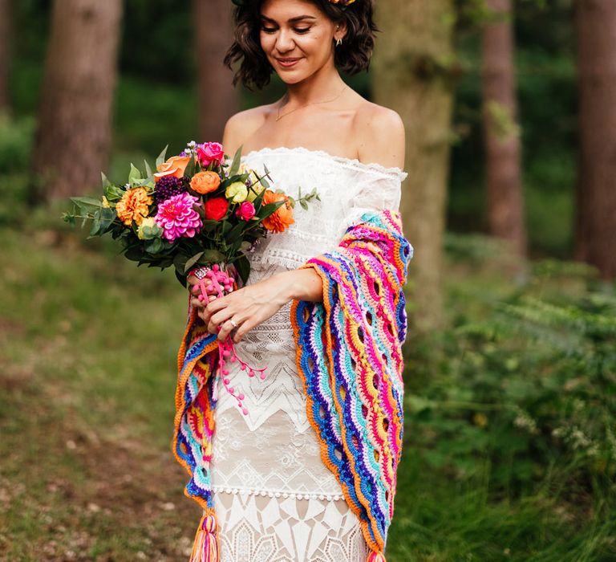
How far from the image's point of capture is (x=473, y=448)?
4.45 meters

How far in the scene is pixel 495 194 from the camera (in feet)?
45.9

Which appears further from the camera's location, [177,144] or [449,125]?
[177,144]

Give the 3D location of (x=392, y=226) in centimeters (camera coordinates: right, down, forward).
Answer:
(27, -17, 256)

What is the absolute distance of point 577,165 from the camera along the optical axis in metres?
8.55

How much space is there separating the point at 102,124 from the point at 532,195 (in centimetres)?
1341

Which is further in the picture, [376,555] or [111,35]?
[111,35]

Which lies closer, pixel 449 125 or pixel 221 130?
pixel 449 125

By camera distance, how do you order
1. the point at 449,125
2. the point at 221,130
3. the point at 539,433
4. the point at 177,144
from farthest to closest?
the point at 177,144
the point at 221,130
the point at 449,125
the point at 539,433

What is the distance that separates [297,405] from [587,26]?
22.4 ft

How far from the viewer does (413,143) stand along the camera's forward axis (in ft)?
19.8

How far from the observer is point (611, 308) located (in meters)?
4.75

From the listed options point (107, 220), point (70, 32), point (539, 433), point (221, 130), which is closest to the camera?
point (107, 220)

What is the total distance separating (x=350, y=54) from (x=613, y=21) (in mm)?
6035

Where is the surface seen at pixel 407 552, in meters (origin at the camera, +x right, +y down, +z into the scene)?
(0.47, 1.28, 3.73)

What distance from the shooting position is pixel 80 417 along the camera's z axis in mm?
5504

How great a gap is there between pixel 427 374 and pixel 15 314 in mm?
3856

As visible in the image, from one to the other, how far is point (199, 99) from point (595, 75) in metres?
7.19

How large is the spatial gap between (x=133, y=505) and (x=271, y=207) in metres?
2.69

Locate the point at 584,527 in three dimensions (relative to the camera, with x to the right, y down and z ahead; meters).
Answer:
(1.30, 1.16, 3.74)

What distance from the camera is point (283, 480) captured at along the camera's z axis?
2559 millimetres

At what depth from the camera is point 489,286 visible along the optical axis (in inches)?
397

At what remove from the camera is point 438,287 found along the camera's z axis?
20.9 ft
